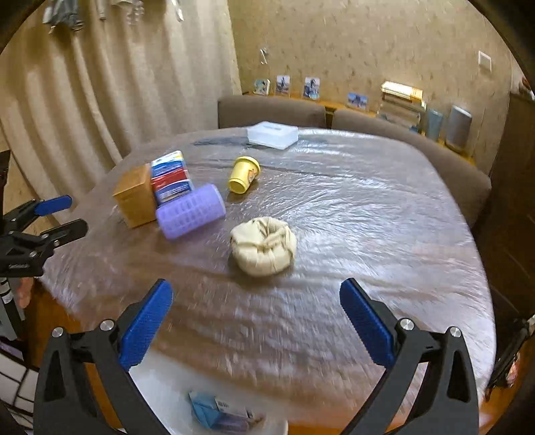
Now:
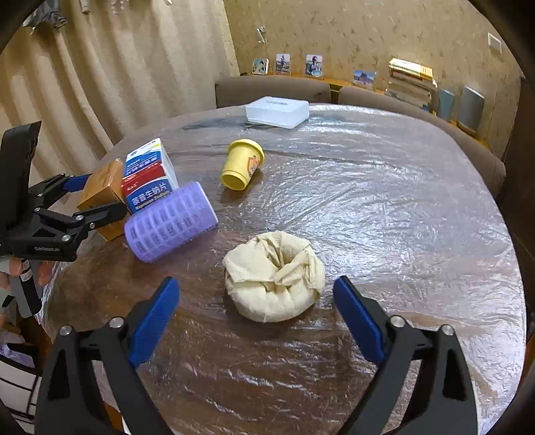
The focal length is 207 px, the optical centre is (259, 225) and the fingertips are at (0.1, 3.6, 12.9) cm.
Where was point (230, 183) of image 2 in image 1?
[234, 188]
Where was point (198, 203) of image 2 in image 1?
[212, 199]
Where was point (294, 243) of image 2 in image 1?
[277, 223]
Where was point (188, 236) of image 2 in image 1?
[204, 221]
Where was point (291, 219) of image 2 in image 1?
[277, 213]
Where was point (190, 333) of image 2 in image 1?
[203, 285]
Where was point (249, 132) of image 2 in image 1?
[249, 151]
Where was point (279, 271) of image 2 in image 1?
[266, 239]
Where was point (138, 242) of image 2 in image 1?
[167, 222]
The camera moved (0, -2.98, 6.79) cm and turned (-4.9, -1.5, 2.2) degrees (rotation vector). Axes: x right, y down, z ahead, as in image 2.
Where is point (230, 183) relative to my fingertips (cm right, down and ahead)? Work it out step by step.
Same point in image 1: (234, 188)
Lens distortion: small
With the camera's turn undone = (234, 188) rotated by (4.9, 1.5, -2.2) degrees = (237, 170)
Disparity in y = 170 - 183 = -13 px
Pixels from centre = 170 - 225 = -55 px
Depth = (focal length · move down - pixels from centre · move ahead) / disparity = (207 · (-2.98) - (-55) · 6.79) / (-13) = (-616.86 - (-373.45)) / (-13) = -243.41 / (-13) = 18.7 cm
Right of the camera ≈ -2.8 cm
Down from the camera ≈ -3.9 cm
Offset = (right, down, depth) - fingertips = (-2.8, -3.9, 18.7) - (0.1, 3.6, 12.9) = (-2.9, -7.5, 5.8) cm
Between the fingers? no
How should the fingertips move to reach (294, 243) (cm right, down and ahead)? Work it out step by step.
Same point in image 1: (277, 223)
Lens distortion: small
With the camera's turn undone = (277, 223) rotated by (4.9, 1.5, -2.2) degrees = (282, 204)
Disparity in y = 204 - 243 = -39 px
Pixels from centre = 204 - 225 = -21 px
Depth = (focal length · move down - pixels from centre · move ahead) / disparity = (207 · (-2.98) - (-21) · 6.79) / (-39) = (-616.86 - (-142.59)) / (-39) = -474.27 / (-39) = 12.2 cm
Right of the camera = (x - centre x) · depth / focal length = (294 - 259) · 12.2 / 207 = 2.1 cm
Down from the camera = (y - centre y) · depth / focal length = (243 - 225) · 12.2 / 207 = 1.1 cm
Offset = (right, down, depth) - fingertips = (2.1, 1.1, 12.2) - (0.1, 3.6, 12.9) = (2.0, -2.5, -0.7) cm
Between the fingers? no
